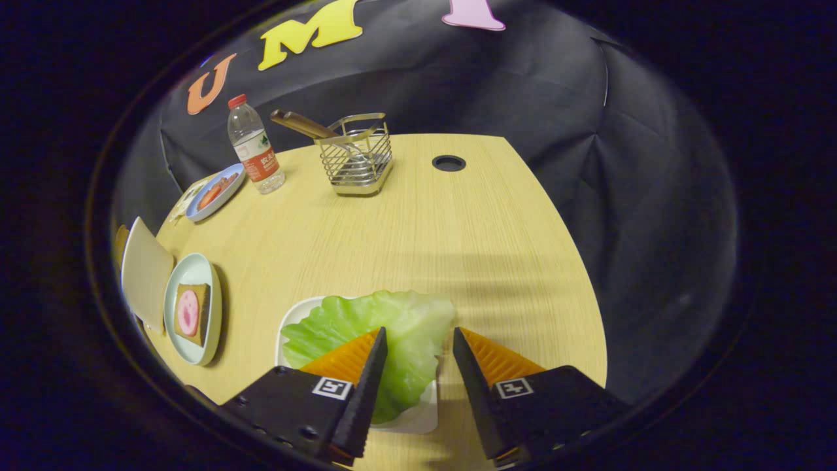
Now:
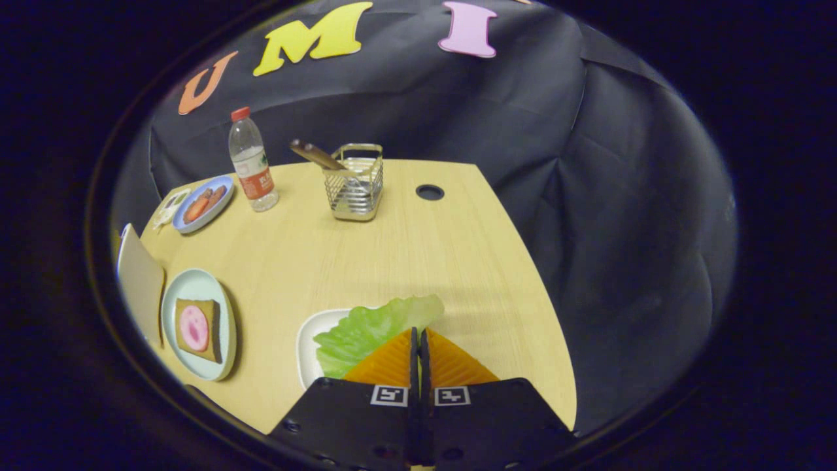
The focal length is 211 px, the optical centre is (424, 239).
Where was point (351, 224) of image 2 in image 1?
[353, 199]
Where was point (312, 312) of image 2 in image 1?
[295, 297]
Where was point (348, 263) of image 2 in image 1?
[342, 241]
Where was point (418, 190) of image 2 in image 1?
[435, 161]
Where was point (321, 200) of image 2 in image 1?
[322, 176]
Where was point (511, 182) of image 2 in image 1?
[547, 159]
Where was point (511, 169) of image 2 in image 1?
[545, 145]
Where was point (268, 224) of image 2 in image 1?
[271, 205]
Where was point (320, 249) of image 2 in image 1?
[316, 227]
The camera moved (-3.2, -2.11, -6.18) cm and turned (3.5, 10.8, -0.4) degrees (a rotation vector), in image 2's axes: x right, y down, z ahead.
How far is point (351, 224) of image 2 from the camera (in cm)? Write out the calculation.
Match in image 1: (353, 199)
Lens distortion: too large to triangulate
Depth by eye ~ 31.8 cm
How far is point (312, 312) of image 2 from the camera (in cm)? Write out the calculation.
Match in image 1: (295, 297)
Lens distortion: too large to triangulate
Depth by eye ~ 21.0 cm
